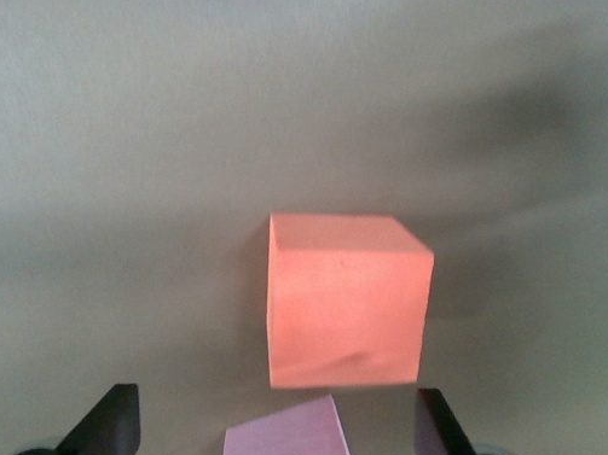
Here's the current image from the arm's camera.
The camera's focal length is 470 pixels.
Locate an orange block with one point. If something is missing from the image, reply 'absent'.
(346, 299)
